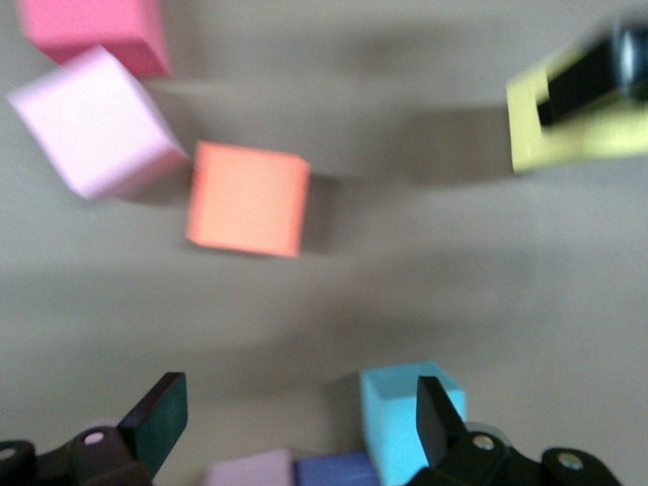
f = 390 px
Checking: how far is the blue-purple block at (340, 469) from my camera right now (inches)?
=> roughly 11.7 inches
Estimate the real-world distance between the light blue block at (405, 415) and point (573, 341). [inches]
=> roughly 7.1 inches
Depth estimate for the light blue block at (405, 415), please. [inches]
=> roughly 10.3 inches
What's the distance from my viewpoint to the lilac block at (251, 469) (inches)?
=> roughly 11.8 inches
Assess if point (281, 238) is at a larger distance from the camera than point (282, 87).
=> no
